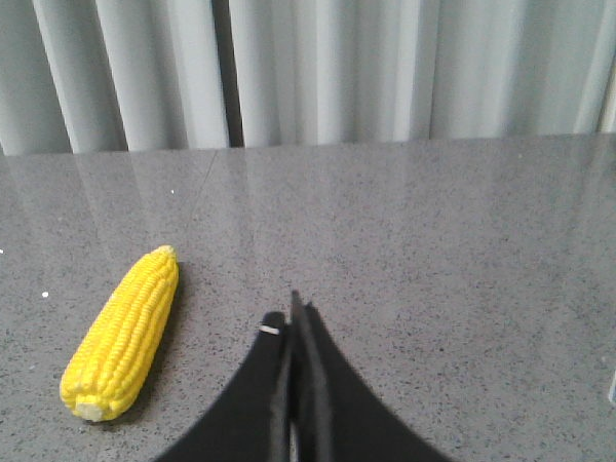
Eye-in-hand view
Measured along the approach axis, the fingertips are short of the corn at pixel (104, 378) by 17.1 centimetres.
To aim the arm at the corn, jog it 12.0 centimetres left and 14.6 centimetres down.
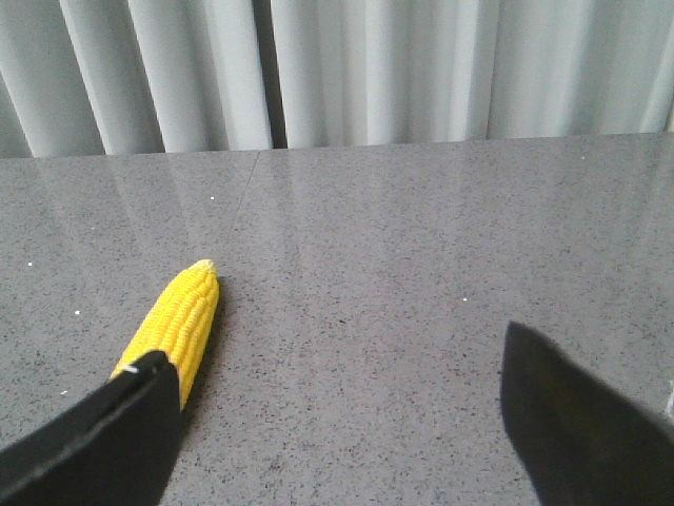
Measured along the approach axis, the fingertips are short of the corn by 22.6 centimetres.
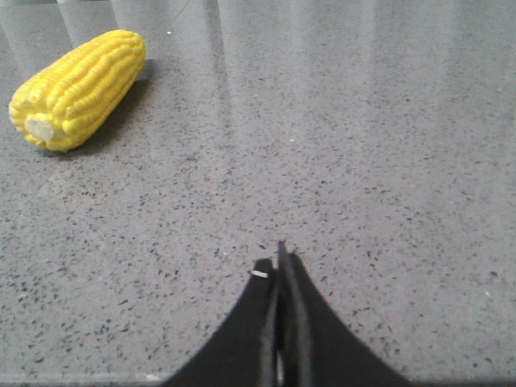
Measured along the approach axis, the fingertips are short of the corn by 15.8 centimetres.
